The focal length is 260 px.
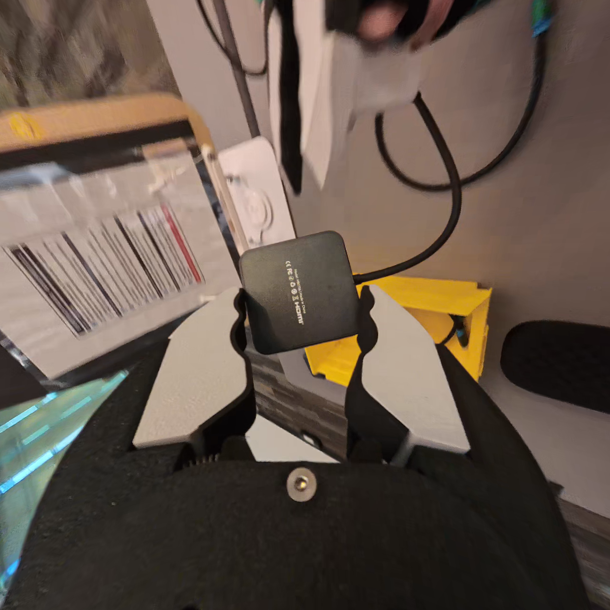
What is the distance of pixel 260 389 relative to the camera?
125.52 inches

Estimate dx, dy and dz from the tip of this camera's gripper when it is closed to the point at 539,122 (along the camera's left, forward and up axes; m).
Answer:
(-0.234, 0.110, 0.173)

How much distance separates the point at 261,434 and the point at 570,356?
137.05 inches

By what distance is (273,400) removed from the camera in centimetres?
309.5

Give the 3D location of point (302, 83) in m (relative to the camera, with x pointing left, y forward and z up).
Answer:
(0.001, 0.117, 0.101)

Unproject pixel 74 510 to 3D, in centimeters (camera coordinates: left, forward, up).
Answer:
(4.4, 4.8, -3.9)

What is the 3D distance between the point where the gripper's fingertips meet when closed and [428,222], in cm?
29.9

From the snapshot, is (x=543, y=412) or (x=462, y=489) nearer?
(x=462, y=489)

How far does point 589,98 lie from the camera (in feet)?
0.754

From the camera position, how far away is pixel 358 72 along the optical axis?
0.111m

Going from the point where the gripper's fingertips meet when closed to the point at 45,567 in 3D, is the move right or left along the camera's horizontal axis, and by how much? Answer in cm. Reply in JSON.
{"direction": "left", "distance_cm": 4.1}

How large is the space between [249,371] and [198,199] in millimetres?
361

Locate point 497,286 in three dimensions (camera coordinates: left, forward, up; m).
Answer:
(-0.265, 0.353, 0.025)

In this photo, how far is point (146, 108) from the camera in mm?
310

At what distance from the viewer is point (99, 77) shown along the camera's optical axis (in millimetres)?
1742

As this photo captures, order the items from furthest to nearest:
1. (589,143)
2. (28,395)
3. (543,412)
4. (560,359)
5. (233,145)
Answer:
(233,145), (543,412), (28,395), (560,359), (589,143)

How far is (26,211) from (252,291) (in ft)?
1.063

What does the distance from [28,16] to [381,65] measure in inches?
131.29

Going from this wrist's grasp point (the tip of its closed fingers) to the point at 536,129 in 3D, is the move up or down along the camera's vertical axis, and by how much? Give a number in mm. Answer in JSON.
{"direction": "up", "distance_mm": 168}

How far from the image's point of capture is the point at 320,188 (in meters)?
0.432

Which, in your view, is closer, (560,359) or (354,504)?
(354,504)

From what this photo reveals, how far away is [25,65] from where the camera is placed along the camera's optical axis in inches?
88.72

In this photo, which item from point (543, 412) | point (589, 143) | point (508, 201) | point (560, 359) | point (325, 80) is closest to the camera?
point (325, 80)

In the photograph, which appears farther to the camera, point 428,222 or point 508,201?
point 428,222

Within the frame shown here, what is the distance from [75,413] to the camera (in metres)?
4.776

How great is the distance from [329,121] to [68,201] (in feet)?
1.121

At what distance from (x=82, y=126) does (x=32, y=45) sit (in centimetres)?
318.7
